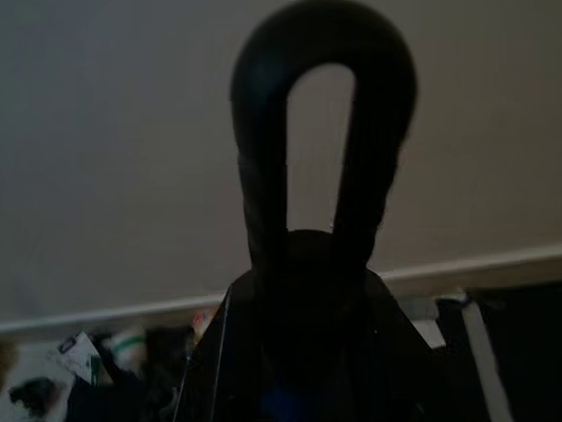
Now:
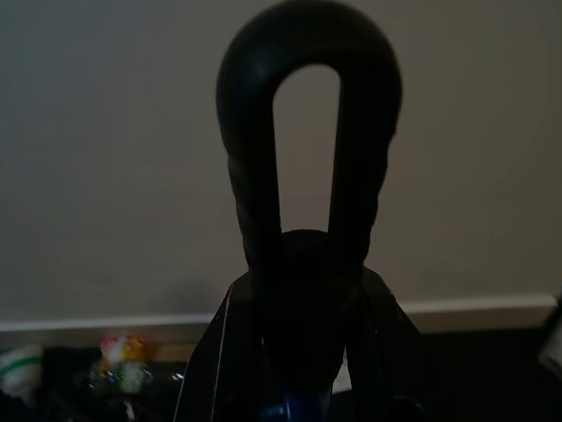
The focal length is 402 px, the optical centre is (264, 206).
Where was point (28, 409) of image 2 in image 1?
[139, 380]
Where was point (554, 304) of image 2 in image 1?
out of view
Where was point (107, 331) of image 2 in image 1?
[198, 308]
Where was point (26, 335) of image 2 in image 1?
[130, 317]
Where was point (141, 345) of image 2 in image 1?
hidden
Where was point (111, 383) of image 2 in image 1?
hidden
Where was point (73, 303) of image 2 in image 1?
[167, 284]
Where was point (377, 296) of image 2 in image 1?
on the gripper
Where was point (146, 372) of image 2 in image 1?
hidden
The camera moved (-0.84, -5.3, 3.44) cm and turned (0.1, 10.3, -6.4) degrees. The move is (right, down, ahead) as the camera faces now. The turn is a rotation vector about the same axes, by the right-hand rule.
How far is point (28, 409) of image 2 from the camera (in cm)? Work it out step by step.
In image 1: (139, 380)
Lens distortion: small
With the camera's turn undone = (139, 380) rotated by (-0.1, -10.3, 6.4) degrees = (33, 375)
Disparity in y = 375 - 409 = -34 px
Pixels from centre = 375 - 206 = 169 px
Depth = (focal length * move down - pixels from centre * move ahead) / disparity = (402 * (-5.3) - 169 * 3.44) / (-34) = (-2130.6 - 581.36) / (-34) = -2711.96 / (-34) = 79.8 cm
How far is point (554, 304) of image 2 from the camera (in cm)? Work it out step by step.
In image 1: out of view, so can't triangulate
Estimated depth ~ 75.1 cm
